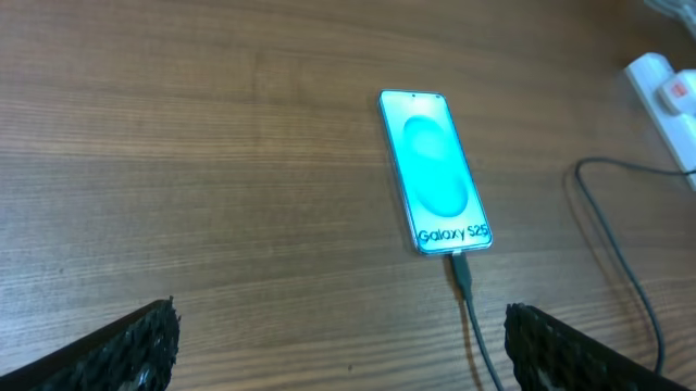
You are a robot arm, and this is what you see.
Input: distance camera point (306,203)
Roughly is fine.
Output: 25 centimetres.
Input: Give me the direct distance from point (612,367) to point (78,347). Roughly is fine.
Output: 10 centimetres.
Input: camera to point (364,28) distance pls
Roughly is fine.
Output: 34 centimetres.
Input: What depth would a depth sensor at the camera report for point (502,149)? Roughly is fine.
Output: 34 centimetres.
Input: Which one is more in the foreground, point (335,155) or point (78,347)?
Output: Point (78,347).
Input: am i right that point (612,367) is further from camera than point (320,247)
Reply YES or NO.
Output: NO.
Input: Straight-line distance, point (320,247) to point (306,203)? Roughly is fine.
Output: 3 centimetres.
